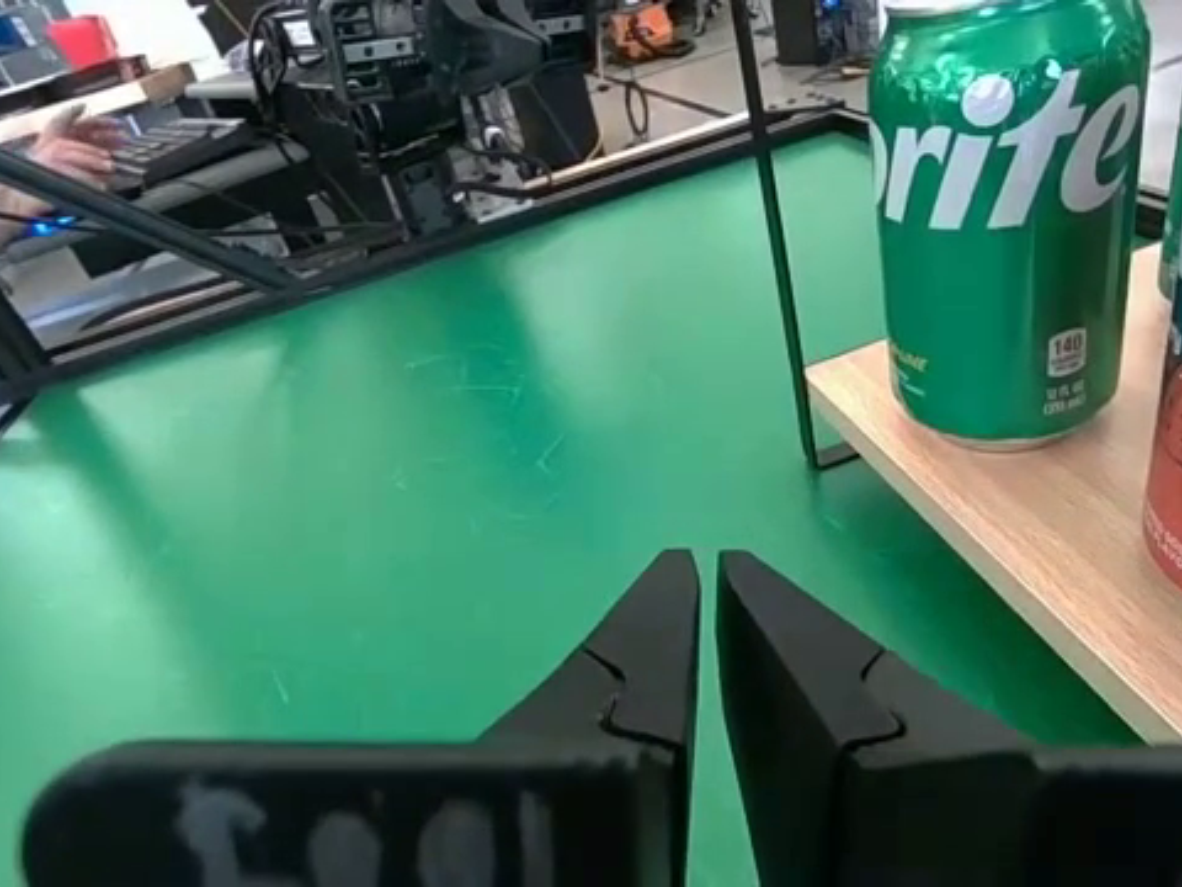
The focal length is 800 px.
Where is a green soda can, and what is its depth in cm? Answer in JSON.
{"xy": [1008, 77], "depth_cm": 17.6}
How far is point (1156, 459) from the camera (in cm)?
18.5
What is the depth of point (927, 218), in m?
0.20
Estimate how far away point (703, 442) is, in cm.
36.7
